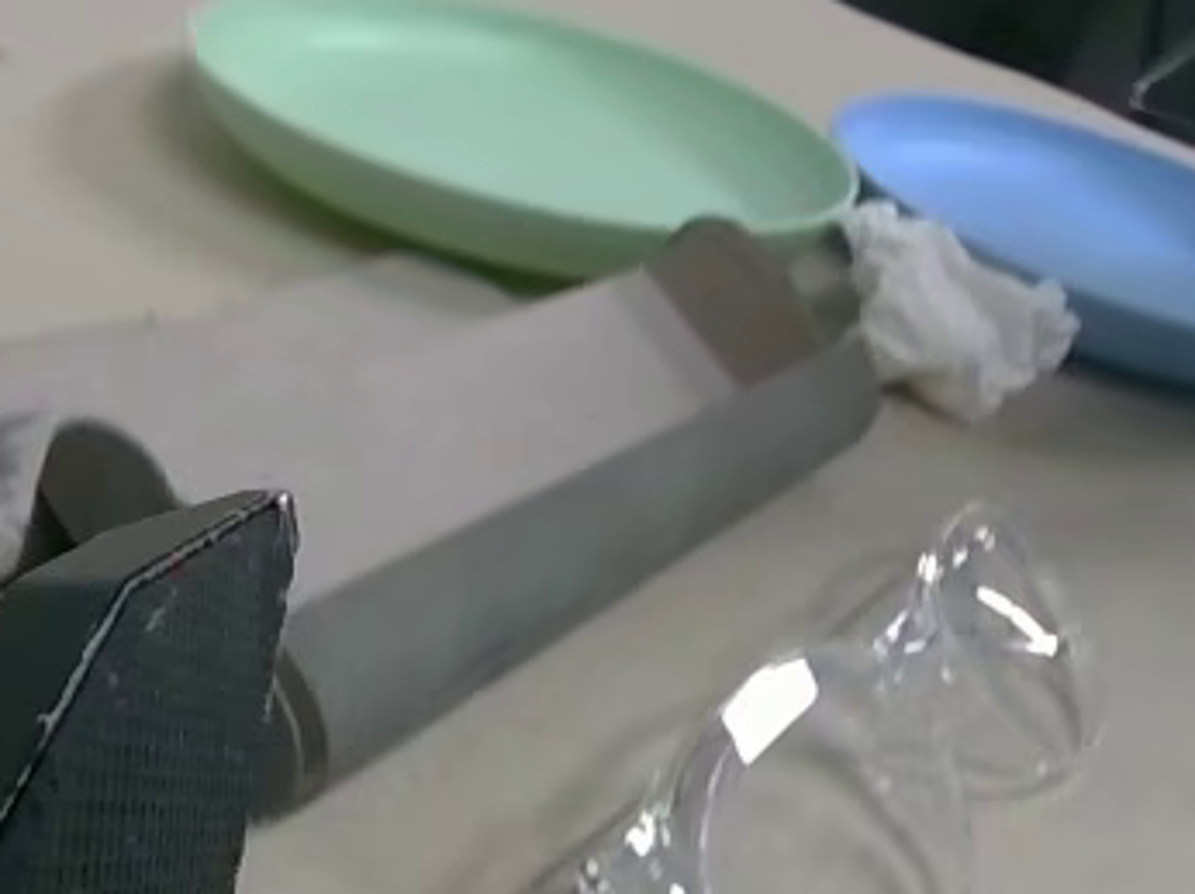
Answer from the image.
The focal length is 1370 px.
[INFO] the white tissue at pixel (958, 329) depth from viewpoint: 12 inches
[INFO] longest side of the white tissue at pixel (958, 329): 2 inches
